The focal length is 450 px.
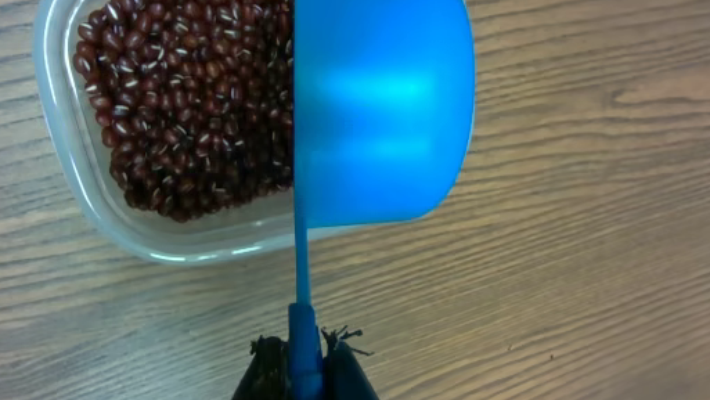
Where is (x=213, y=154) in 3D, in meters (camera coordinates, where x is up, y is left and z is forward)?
(0.018, 0.057, 0.177)

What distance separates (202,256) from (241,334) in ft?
0.348

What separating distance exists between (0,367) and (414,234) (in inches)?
9.21

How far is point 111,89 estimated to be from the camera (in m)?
0.159

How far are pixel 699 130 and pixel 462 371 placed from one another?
10.07 inches

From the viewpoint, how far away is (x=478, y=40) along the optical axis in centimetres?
27.1

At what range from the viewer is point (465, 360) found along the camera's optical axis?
321 mm

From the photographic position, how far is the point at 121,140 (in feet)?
0.536

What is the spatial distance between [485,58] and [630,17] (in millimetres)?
116

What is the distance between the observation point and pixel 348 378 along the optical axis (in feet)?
0.239

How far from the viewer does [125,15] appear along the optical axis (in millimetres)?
153

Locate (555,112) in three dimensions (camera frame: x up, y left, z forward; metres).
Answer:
(0.057, -0.131, 0.304)

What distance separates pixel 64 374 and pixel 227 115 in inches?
6.51

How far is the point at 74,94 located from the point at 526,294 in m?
0.302

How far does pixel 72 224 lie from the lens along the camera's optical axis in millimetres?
208

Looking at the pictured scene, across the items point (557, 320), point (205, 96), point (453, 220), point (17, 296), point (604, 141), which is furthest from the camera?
point (557, 320)

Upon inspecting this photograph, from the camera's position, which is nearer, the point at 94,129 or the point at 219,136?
the point at 94,129

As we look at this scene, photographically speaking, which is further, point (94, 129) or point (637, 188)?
point (637, 188)

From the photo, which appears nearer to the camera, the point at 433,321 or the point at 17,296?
the point at 17,296

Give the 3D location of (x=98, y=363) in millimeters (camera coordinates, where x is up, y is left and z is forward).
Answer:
(-86, 135, 226)

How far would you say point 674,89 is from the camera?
340 millimetres

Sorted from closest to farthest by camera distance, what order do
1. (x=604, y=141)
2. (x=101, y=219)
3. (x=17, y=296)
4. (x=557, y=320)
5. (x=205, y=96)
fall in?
(x=101, y=219) → (x=205, y=96) → (x=17, y=296) → (x=604, y=141) → (x=557, y=320)

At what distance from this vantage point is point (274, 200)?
0.622ft
